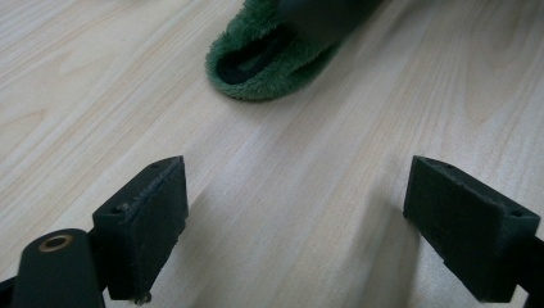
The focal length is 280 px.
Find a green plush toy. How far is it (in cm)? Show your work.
Position in the image: (264, 62)
Endpoints: (224, 31), (304, 84)
Size in the image = √((304 − 224)² + (84 − 31)²) = 96 px
True size ≈ 4.3 cm
Distance from the camera = focal length × true size ÷ size in the image = 280 × 4.3 ÷ 96 = 12.5 cm
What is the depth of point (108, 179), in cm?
11.3
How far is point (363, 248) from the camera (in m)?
0.098
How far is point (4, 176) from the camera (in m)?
0.115
